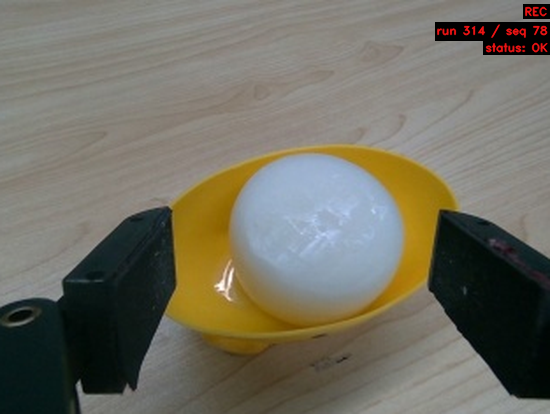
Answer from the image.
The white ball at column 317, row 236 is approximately 2.5 inches in width.
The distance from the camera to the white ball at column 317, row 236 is 5.2 inches.
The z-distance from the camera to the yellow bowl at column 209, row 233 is 6.3 inches.
